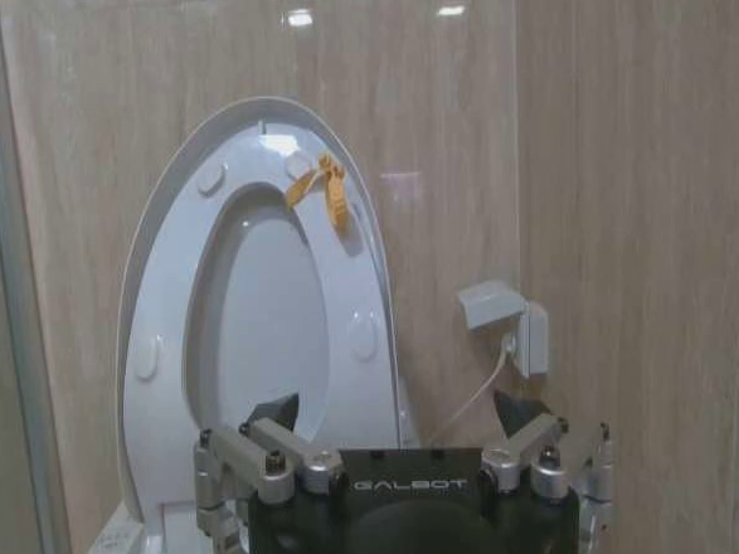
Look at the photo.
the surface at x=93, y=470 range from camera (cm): 95.1
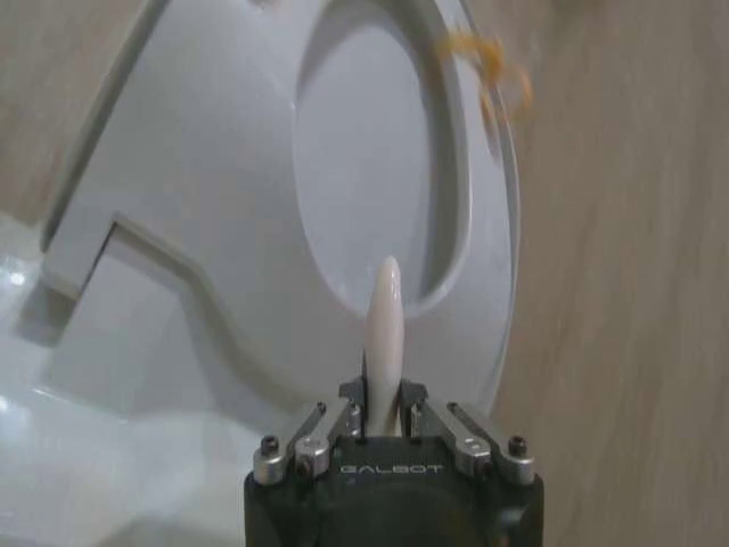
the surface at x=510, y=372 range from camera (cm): 71.1
